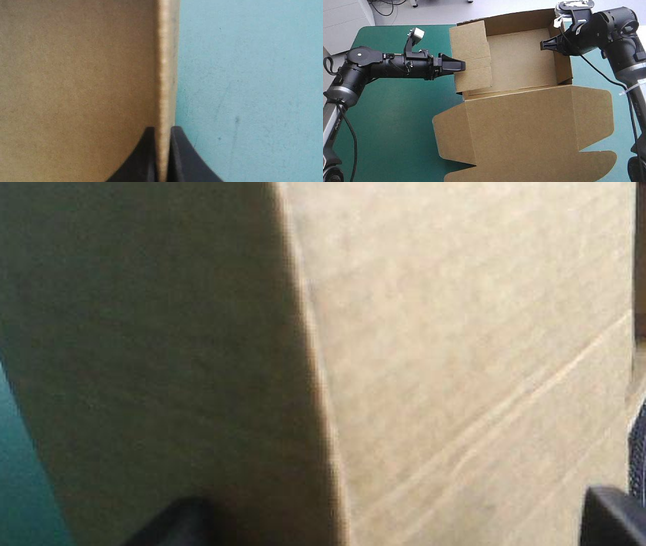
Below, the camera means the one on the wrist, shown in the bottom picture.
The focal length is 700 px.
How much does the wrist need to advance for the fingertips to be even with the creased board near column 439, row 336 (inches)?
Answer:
about 0.5 inches
